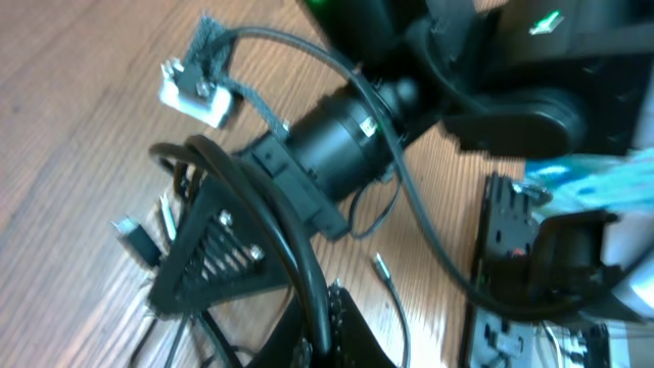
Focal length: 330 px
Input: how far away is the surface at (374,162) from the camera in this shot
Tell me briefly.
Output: I'd estimate 7 inches.
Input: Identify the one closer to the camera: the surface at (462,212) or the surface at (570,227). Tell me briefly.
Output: The surface at (570,227) is nearer the lens.
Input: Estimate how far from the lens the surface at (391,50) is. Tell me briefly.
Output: 7 inches or so.
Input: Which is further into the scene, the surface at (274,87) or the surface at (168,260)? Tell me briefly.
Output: The surface at (274,87) is the farther one.
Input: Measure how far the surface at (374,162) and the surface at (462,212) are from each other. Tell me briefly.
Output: They're about 12 inches apart.
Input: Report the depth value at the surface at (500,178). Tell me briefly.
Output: It's 18 inches away.
